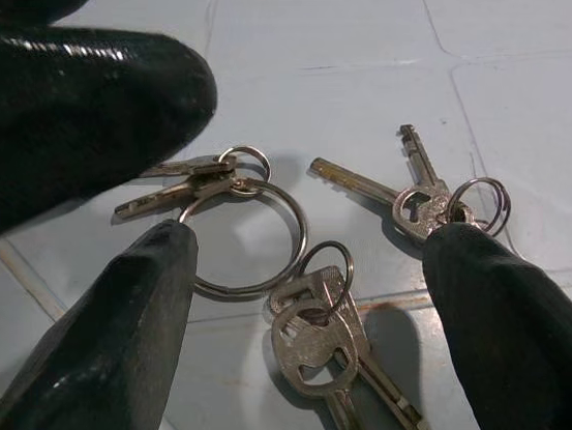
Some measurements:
How far away does the spot at (178, 307) sit from the point where this was shot?
=> Approx. 7.7 cm
is the spot at (383, 105) nearer to camera compared to the spot at (493, 201)
=> No
Could you check which is nearer to the camera, the spot at (492, 113) or the spot at (390, 200)?
=> The spot at (390, 200)
Quick one: depth of the spot at (301, 221)?
=> Approx. 12.7 cm
distance camera the spot at (470, 392)
=> Approx. 12.6 cm
Estimate the true distance between the spot at (383, 105) and the spot at (301, 221).
=> Approx. 6.2 cm
What is the true 3D distance from the spot at (470, 392) to the spot at (492, 113)?
=> Approx. 9.8 cm
